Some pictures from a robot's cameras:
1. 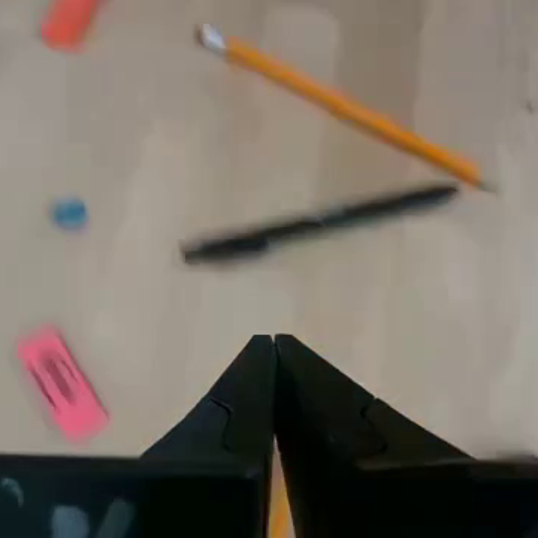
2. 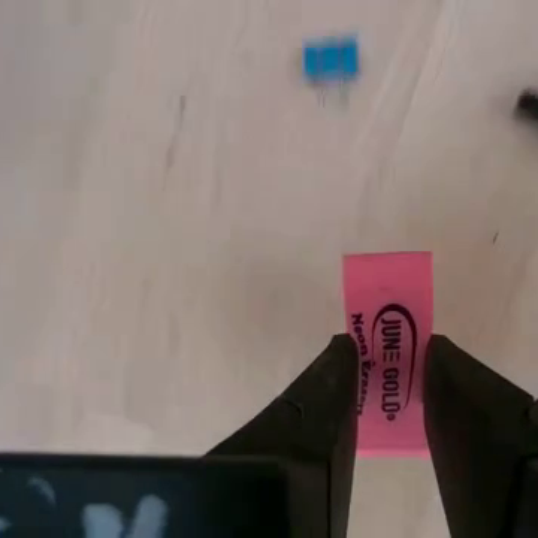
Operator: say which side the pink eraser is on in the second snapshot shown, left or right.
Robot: Right.
